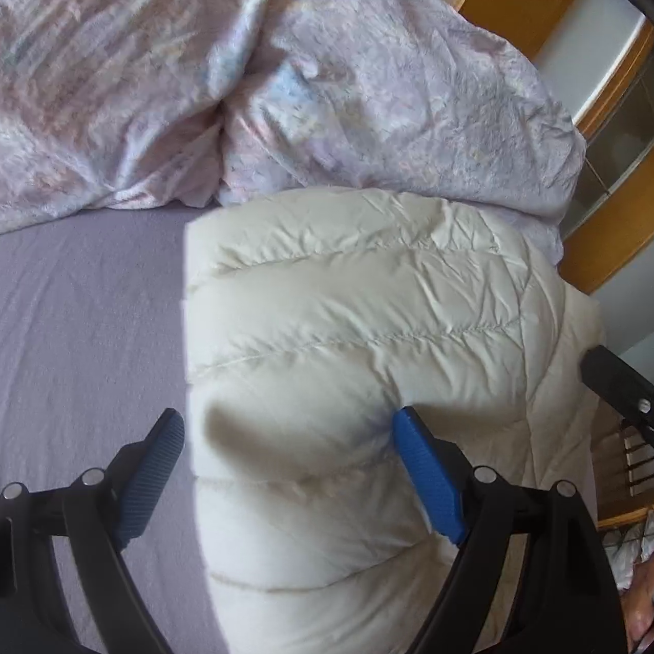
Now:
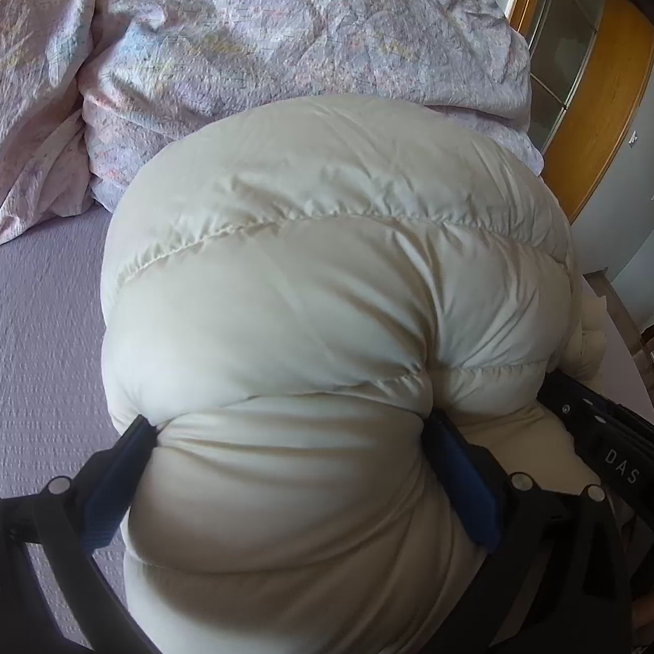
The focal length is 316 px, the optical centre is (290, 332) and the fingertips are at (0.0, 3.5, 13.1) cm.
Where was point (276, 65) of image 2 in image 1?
[388, 147]
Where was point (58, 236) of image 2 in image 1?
[179, 220]
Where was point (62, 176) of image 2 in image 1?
[199, 175]
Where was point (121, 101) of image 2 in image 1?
[269, 137]
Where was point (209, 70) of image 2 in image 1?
[341, 138]
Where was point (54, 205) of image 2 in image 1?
[184, 195]
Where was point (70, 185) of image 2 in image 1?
[203, 183]
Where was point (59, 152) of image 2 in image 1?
[202, 154]
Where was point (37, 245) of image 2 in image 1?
[161, 223]
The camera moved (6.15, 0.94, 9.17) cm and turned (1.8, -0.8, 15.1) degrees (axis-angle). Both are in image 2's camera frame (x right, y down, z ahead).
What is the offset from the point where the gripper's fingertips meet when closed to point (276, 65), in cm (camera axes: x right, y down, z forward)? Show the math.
In image 1: (388, 147)
Lens distortion: too large to triangulate
Depth: about 17.7 cm
Right of the camera: about -1.1 cm
Down from the camera: about -20.4 cm
From the fingertips = (right, down, depth) - fingertips = (-1.1, -20.4, 17.7) - (0.0, 3.5, 13.1) = (-1.1, -23.9, 4.6) cm
Between the fingers? no
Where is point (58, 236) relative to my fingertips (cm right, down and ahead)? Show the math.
In image 1: (179, 220)
Lens distortion: too large to triangulate
Depth: about 19.2 cm
Right of the camera: about -18.5 cm
Down from the camera: about -7.6 cm
From the fingertips = (right, down, depth) - fingertips = (-18.5, -7.6, 19.2) - (0.0, 3.5, 13.1) = (-18.5, -11.1, 6.1) cm
Between the fingers? no
